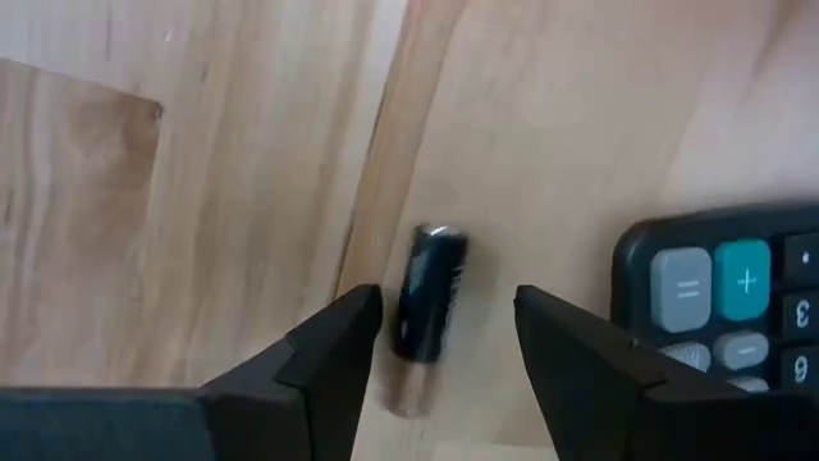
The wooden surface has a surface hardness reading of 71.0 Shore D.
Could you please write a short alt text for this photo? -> A gripper's two dark jaws reach towards a small cylinder on a wooden surface, with a keypad device nearby.
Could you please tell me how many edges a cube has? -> A cube has twelve edges.
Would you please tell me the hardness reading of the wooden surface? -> 71.0 Shore D
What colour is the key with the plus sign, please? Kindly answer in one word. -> Teal
In the wrist cam view, is the calculator at [723, 295] up or down from where the gripper points, and by how much in mm? -> up: 2
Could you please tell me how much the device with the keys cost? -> I'm afraid its price can't be told from the photo.
